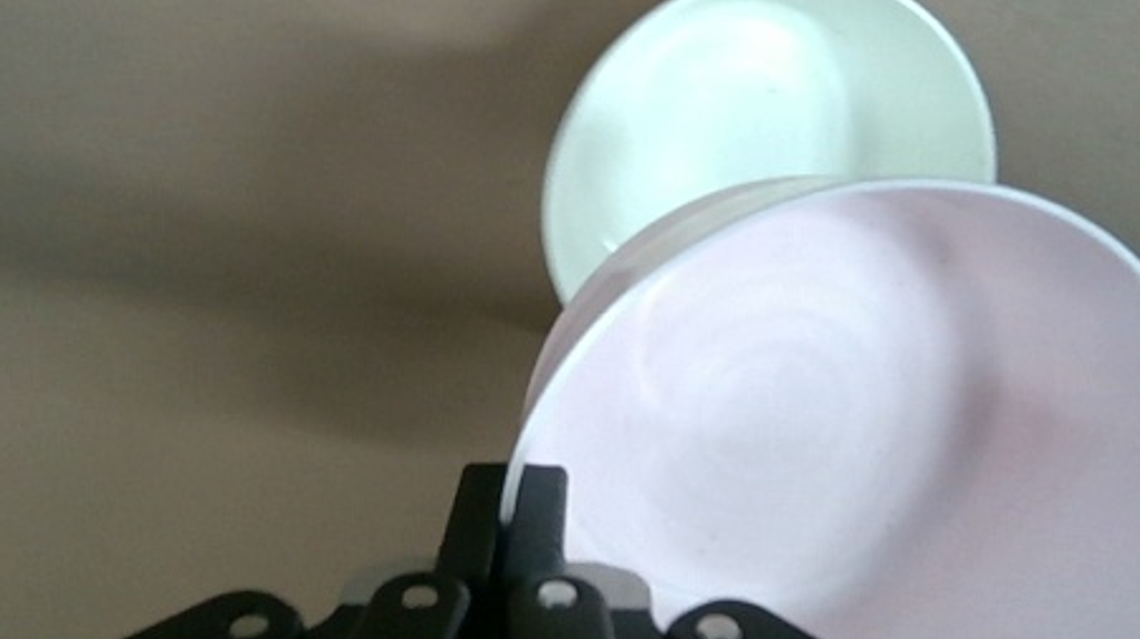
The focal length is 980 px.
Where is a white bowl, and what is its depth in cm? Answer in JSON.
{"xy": [782, 69], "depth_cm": 26.3}
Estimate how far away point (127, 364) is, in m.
0.273
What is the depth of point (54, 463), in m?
0.278
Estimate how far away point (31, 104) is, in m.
0.251
